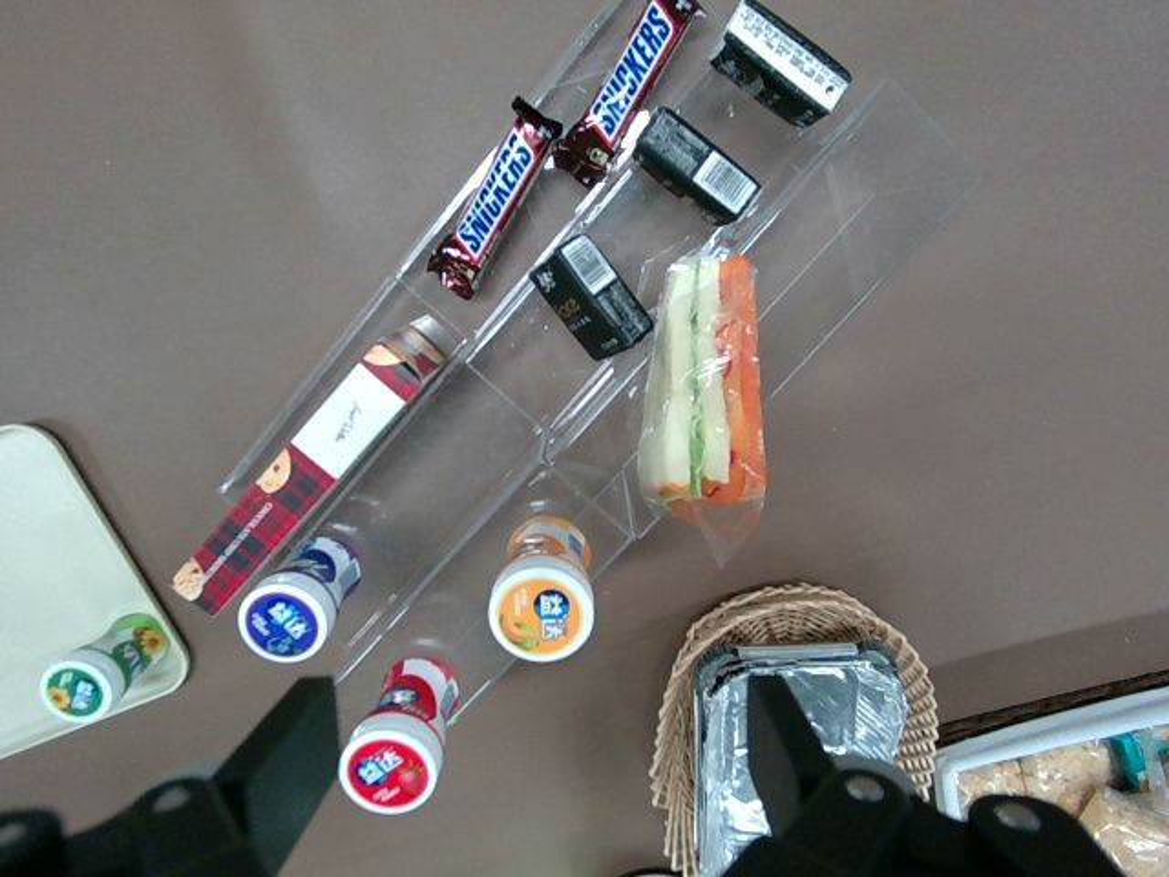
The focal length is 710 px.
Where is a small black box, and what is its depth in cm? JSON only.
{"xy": [578, 282], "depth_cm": 40.9}
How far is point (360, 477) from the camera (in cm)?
58.5
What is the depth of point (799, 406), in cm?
57.2
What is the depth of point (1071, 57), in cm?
50.7
